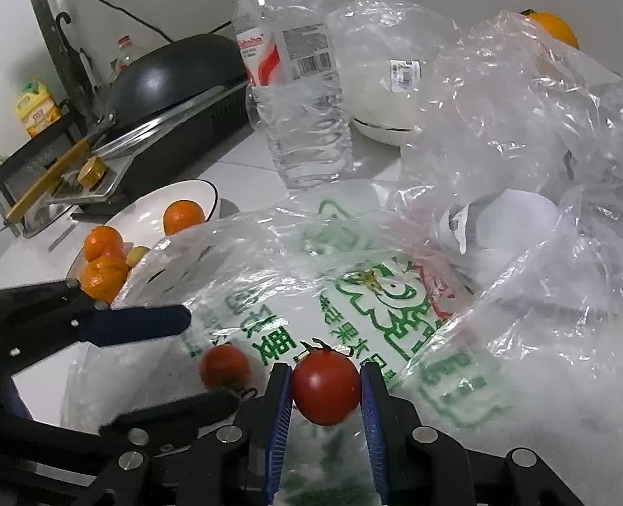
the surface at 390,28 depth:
25 centimetres
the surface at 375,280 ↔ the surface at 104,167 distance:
34 centimetres
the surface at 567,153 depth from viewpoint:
11 centimetres
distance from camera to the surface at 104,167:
33 centimetres
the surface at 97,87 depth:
85 centimetres
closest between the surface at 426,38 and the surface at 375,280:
the surface at 375,280
